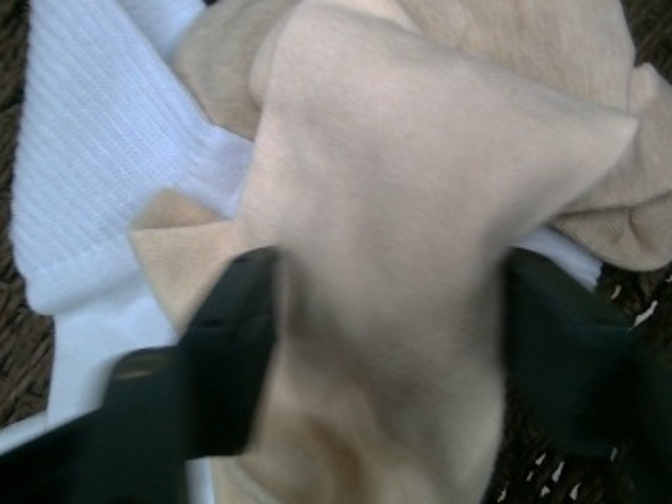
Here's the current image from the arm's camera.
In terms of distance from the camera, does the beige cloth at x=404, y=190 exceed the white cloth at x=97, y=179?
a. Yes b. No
b
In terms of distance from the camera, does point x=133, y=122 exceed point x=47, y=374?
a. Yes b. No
b
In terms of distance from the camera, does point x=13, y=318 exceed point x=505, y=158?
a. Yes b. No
a
